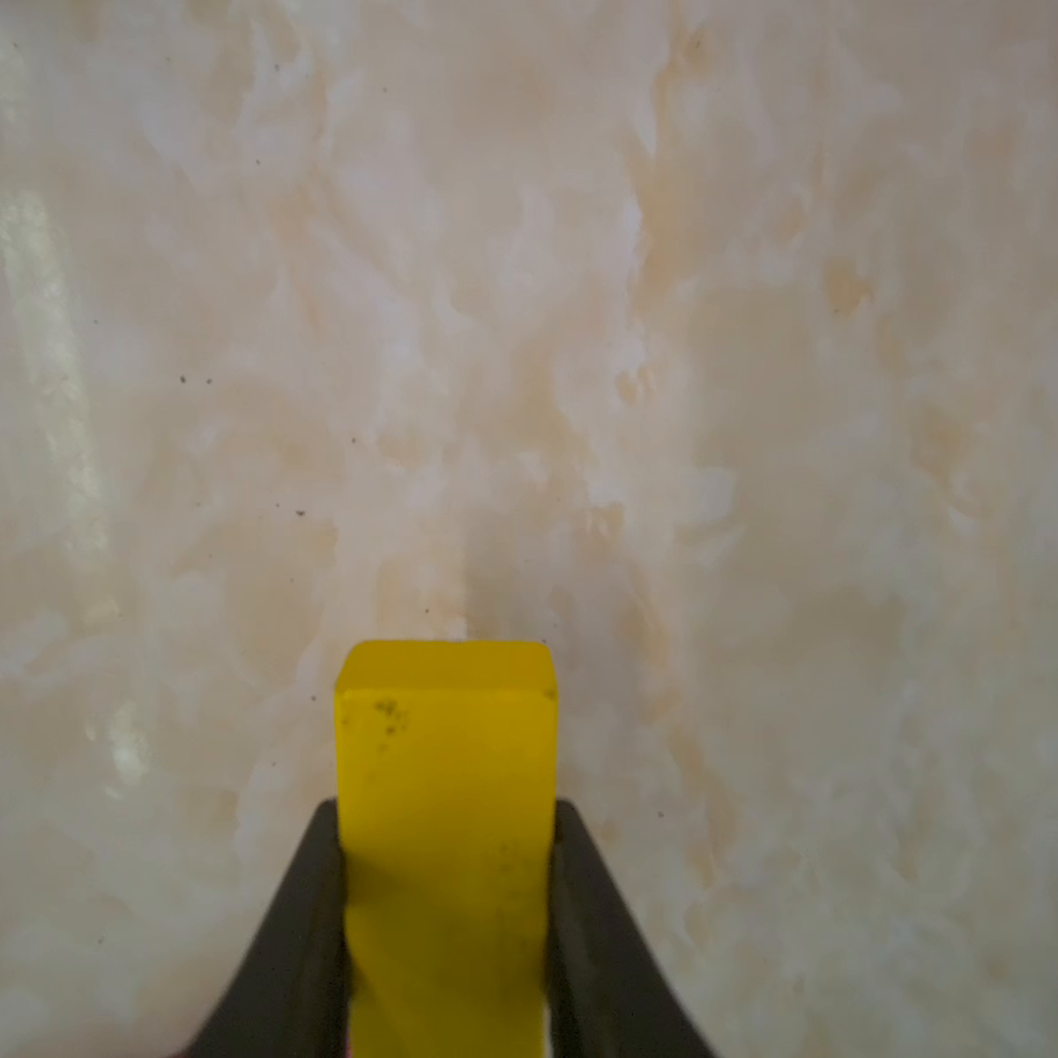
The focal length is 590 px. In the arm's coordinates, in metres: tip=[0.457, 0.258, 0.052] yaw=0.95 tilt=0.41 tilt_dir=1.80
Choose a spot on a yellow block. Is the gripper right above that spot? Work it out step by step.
Yellow block: at (447, 732)
Where the gripper would land: (467, 850)
Gap right in the picture ≈ -0.007 m
Gap up in the picture ≈ 0.029 m
Picture right, in the arm's axes = (cos(yaw), sin(yaw)) = (cos(0.95), sin(0.95)) = (0.582, 0.813)
Picture up, in the arm's axes = (-sin(yaw), cos(yaw)) = (-0.813, 0.582)
Move = gap right × picture right + gap up × picture up = -0.007 × (0.582, 0.813) + 0.029 × (-0.813, 0.582) = (-0.028, 0.011) m
Goal = tip + move = (0.457, 0.258) + (-0.028, 0.011) = (0.429, 0.269) m
Distance to move = √((-0.028)² + 0.011²) = 0.030 m
Lined up (within 0.02 m)? 0.030 ≥ 0.02, so no
